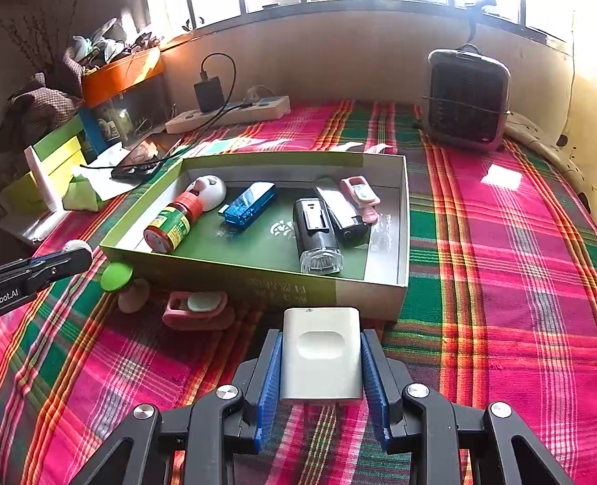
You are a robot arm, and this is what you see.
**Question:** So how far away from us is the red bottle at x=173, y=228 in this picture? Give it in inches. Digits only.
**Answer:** 8.5

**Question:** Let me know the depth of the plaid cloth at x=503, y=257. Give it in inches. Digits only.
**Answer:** 7.0

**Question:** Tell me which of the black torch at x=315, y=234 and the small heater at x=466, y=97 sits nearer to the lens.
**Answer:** black torch

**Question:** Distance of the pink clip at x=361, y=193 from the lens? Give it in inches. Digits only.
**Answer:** 8.5

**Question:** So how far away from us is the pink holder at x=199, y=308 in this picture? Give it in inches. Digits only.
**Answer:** 6.2

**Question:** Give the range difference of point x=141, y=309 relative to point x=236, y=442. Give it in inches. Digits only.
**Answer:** 5.2

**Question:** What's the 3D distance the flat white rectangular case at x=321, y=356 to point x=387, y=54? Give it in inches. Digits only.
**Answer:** 21.0

